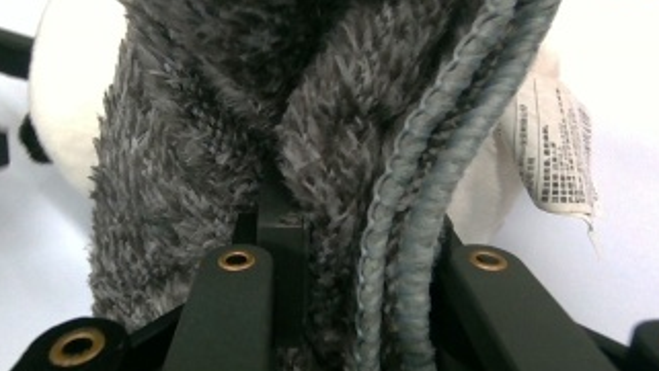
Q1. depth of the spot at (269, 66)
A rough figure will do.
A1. 3in

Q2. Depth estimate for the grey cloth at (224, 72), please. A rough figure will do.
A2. 3in

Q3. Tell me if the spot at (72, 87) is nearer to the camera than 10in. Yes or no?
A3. yes

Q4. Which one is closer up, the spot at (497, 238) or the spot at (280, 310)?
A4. the spot at (280, 310)

